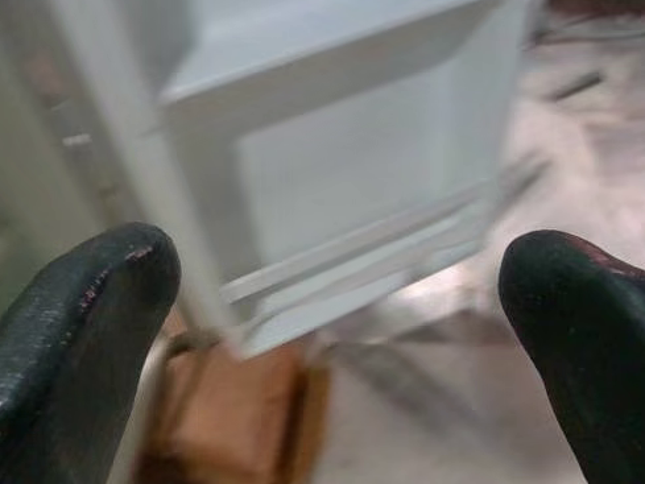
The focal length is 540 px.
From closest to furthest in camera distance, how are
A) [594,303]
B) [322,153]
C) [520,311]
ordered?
1. [594,303]
2. [520,311]
3. [322,153]

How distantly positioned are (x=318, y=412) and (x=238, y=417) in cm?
23.1

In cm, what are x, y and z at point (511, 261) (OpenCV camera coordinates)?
(3.6, 0.4, 10.4)

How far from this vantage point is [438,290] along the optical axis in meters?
0.994

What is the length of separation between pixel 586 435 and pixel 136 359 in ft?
0.236

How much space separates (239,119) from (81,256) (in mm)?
381

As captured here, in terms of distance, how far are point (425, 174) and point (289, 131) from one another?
0.645 ft

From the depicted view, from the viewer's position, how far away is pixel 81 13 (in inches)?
13.03

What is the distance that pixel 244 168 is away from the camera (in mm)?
482

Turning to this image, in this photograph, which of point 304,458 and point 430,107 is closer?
point 430,107

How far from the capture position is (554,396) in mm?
93

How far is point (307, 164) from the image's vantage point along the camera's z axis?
51.9cm

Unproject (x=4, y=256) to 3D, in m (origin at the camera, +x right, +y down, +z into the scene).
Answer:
(-0.303, 0.014, 0.501)

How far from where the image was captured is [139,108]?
382 mm

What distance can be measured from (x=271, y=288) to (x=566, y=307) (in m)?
0.508

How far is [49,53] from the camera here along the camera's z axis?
38.9 centimetres

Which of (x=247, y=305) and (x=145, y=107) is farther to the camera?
(x=247, y=305)

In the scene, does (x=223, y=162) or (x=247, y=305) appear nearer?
(x=223, y=162)

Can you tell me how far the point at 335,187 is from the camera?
556 millimetres

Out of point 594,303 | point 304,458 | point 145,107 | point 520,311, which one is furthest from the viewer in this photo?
point 304,458

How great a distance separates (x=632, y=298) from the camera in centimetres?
7.3

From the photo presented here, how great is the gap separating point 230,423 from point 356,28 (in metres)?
0.479

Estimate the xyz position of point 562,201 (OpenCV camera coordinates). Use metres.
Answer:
(0.496, -0.085, 1.117)
